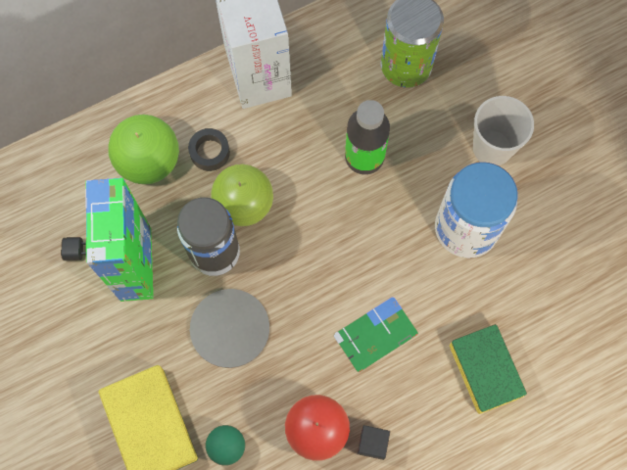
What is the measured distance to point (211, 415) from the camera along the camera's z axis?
1092mm

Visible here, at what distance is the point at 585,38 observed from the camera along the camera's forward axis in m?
1.231

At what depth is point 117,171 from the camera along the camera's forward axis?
44.73 inches

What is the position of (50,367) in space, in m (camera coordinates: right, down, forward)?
(-0.306, 0.155, 1.109)

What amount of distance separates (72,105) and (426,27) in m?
0.769

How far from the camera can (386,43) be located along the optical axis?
1.141 meters

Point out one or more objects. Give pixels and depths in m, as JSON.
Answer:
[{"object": "jar", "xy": [209, 236], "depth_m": 1.025}, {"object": "can", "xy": [410, 41], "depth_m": 1.096}]

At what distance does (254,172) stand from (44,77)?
0.575 meters

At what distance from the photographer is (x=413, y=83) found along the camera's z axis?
119.7 centimetres

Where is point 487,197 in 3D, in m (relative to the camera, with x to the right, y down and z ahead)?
(0.188, -0.041, 1.031)

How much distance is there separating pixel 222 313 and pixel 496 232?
1.085ft

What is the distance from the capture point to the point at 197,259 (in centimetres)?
107.5

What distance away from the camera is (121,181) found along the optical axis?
38.85 inches

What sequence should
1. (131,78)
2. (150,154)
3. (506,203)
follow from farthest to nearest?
1. (131,78)
2. (150,154)
3. (506,203)

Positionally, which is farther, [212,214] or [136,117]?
[136,117]

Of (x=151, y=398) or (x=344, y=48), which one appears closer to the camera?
(x=151, y=398)

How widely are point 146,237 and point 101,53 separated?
54.0 cm

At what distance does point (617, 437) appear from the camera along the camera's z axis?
3.556 ft
